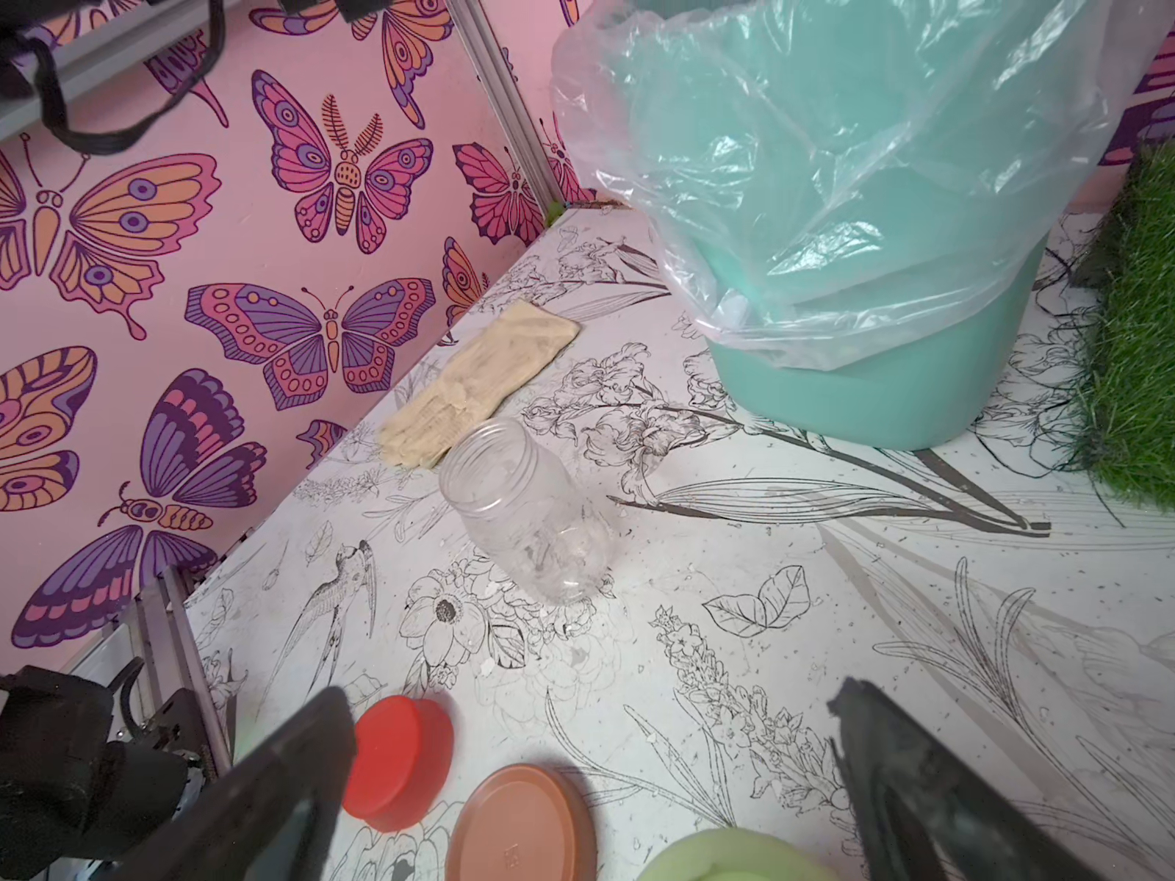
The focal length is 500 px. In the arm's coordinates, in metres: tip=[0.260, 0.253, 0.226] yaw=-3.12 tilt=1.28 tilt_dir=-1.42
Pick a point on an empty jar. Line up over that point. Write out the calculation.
Empty jar: pixel (525, 519)
Spot straight below the gripper: (774, 867)
Offset right in the picture ~ -0.092 m
Offset up in the picture ~ 0.143 m
Picture right, in the arm's axes = (cos(yaw), sin(yaw)) = (cos(-3.12), sin(-3.12)) = (-1.000, -0.022)
Picture up, in the arm's axes = (-sin(yaw), cos(yaw)) = (0.022, -1.000)
Move = offset right * picture right + offset up * picture up = -0.092 * (-1.000, -0.022) + 0.143 * (0.022, -1.000) = (0.095, -0.141) m
New position = tip + move = (0.260, 0.253) + (0.095, -0.141) = (0.355, 0.112) m
Distance to move = sqrt(0.095**2 + (-0.141)**2) = 0.170 m
Lined up before the move (within 0.02 m)? 0.170 >= 0.02, so no
